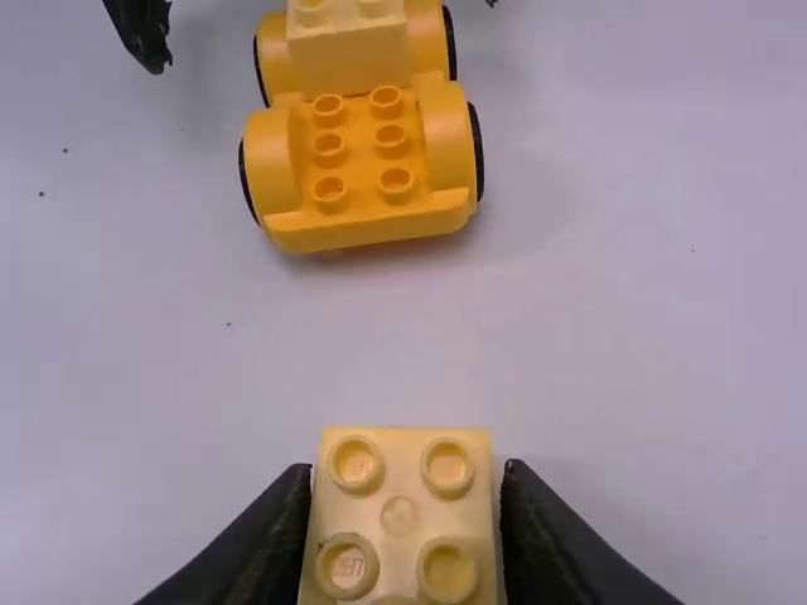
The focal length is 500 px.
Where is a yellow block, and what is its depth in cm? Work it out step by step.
Position in the image: (376, 167)
Edges: (248, 183), (473, 151)
Size in the image = √((473 − 248)² + (183 − 151)²) = 227 px
Actual size ≈ 5.5 cm
Distance from the camera = focal length × actual size ÷ size in the image = 500 × 5.5 ÷ 227 = 12.1 cm
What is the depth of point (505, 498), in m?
0.09
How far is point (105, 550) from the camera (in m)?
0.10
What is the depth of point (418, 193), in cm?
12.1
